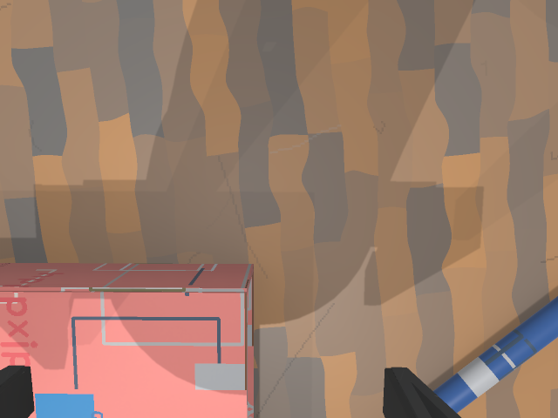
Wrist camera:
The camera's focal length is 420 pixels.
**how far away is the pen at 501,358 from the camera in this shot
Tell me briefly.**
Around 134 mm.

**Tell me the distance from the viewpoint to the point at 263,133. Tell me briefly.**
Estimated at 135 mm.

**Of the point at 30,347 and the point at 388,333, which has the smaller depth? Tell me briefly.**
Should be the point at 30,347.

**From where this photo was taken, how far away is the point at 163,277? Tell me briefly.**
Roughly 122 mm from the viewpoint.

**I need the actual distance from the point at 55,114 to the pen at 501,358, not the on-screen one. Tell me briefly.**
Approximately 163 mm.

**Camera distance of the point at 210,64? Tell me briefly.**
133 mm from the camera.

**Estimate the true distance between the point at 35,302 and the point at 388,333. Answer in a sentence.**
My estimate is 107 mm.

